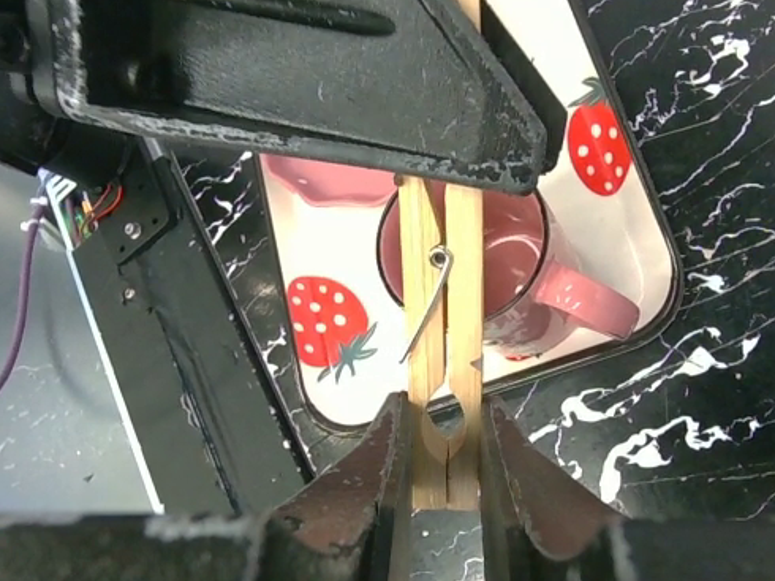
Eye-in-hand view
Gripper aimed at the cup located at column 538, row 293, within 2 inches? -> No
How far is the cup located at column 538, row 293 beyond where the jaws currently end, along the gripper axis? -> For the fingertips to be even with the cup located at column 538, row 293, the arm must advance 4.5 inches.
